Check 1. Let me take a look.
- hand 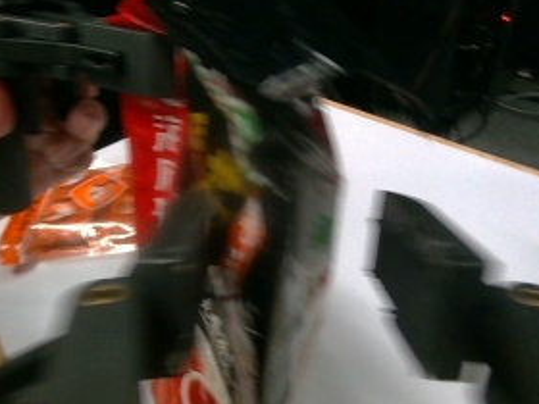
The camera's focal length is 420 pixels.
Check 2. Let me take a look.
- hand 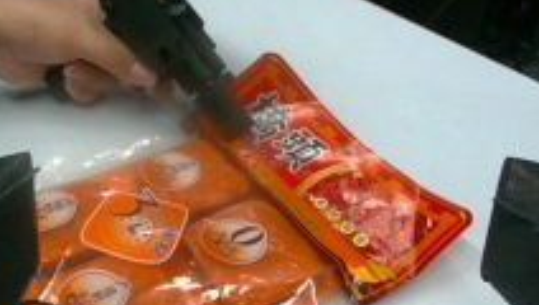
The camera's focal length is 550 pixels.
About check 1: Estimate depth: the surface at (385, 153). 51.5 cm
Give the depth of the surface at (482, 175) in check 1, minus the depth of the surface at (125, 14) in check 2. 12.2 cm
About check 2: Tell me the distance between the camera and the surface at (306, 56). 50.6 cm
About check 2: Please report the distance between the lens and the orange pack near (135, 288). 26.4 cm
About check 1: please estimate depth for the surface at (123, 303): 6.7 cm
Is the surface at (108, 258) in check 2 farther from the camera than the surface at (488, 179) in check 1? nope
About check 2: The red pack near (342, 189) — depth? 34.4 cm
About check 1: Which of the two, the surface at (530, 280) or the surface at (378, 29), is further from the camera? the surface at (378, 29)
